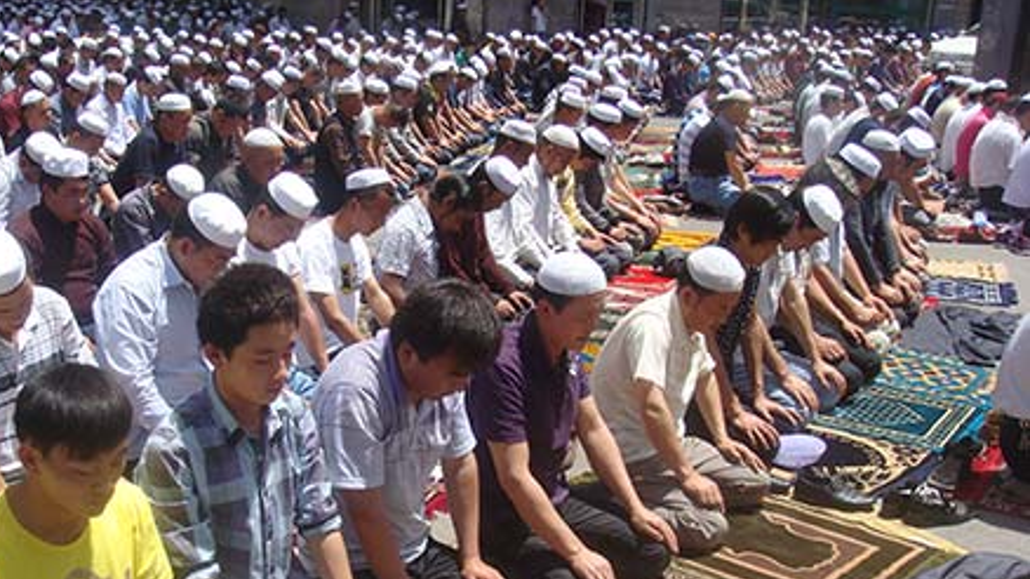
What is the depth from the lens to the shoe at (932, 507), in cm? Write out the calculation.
Edge pixels: (880, 509), (973, 509)
Physical size across the line of sight ≈ 38.9 cm
Apparent size = 973 - 880 = 93 px
Focal length ≈ 1170 px
Distance = focal length × physical size / apparent size = 1170 × 38.9 / 93 = 489.4 cm
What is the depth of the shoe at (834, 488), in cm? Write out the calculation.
Edge pixels: (795, 479), (875, 506)
Physical size across the line of sight ≈ 36.0 cm
Apparent size = √((875 - 795)² + (506 - 479)²) = 84 px
Distance = focal length × physical size / apparent size = 1170 × 36.0 / 84 = 501.4 cm
